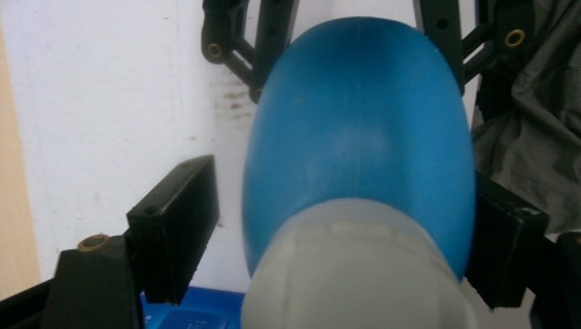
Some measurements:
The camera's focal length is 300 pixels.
Is point (55, 66) more remote from the camera than point (400, 87)?
(A) Yes (B) No
A
Point (140, 258) is how far from the camera?
(A) 5.3 inches (B) 10.1 inches (C) 2.8 inches
C
Could you estimate how far point (171, 103) is from the camera?
(A) 1.3 inches (B) 2.7 inches (C) 5.8 inches (D) 12.6 inches
D
distance camera point (41, 267)
(A) 24.6 inches (B) 15.0 inches
B
Can you tell how far point (187, 41) is from the camera?
(A) 17.4 inches (B) 12.0 inches
B
